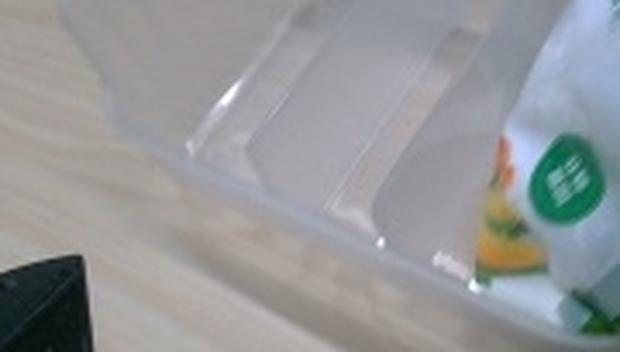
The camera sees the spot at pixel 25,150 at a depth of 38.8 centimetres.
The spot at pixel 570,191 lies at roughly 19.7 centimetres from the camera.
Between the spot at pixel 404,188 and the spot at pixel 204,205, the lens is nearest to the spot at pixel 404,188.
